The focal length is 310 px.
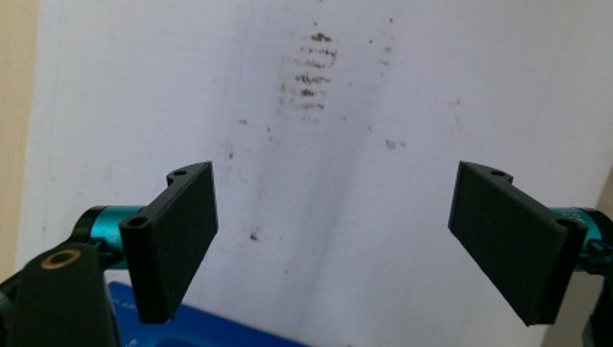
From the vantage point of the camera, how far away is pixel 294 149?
0.269 metres

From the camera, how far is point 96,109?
0.958ft

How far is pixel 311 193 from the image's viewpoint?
0.271 metres

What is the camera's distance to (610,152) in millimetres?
235

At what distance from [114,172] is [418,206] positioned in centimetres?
27.9

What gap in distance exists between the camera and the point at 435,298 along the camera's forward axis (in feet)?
0.875

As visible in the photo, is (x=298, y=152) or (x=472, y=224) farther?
(x=298, y=152)

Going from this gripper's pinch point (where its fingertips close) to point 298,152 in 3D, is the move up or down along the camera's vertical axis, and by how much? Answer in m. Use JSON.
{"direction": "up", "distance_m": 0.025}

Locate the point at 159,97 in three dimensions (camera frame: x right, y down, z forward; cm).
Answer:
(-13.2, -6.8, 28.1)

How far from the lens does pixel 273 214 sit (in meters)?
0.278

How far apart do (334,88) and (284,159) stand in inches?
2.86

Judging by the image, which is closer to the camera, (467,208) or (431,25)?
(467,208)

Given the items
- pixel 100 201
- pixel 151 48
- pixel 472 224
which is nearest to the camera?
pixel 472 224

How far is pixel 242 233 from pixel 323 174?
92mm

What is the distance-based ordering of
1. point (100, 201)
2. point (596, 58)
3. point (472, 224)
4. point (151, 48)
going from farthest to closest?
point (100, 201), point (151, 48), point (596, 58), point (472, 224)

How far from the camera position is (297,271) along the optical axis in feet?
0.924

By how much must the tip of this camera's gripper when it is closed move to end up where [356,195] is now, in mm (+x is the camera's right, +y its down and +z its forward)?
(32, 11, 152)

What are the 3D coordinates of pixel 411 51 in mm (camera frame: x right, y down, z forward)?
(82, -96, 246)

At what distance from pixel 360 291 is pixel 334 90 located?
0.174 metres

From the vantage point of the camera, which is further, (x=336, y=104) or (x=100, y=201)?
(x=100, y=201)

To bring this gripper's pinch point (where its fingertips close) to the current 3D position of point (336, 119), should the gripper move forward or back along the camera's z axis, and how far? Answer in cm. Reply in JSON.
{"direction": "forward", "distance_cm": 14.7}

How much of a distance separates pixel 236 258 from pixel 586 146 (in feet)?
0.981

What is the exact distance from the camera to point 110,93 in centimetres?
28.8

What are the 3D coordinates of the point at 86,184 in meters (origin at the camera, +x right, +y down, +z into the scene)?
(-0.215, 0.010, 0.304)

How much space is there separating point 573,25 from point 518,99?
0.203 feet

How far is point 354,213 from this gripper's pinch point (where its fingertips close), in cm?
16.0

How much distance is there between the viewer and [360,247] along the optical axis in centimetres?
27.1
